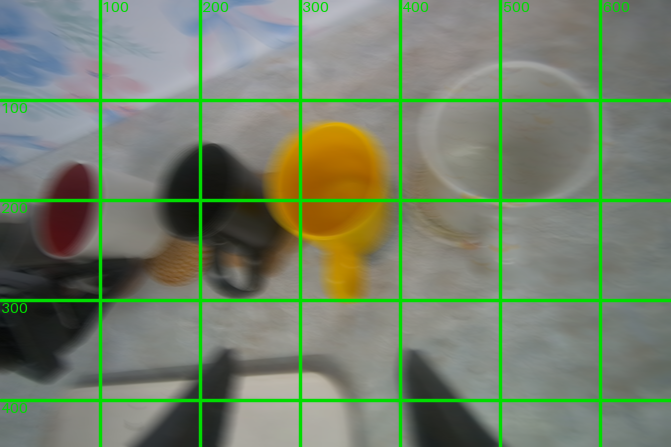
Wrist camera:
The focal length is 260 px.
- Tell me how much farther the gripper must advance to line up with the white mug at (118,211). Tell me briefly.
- Roughly 15.4 centimeters ahead of the tips.
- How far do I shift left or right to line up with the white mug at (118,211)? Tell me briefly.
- Around 17.8 centimeters to the left.
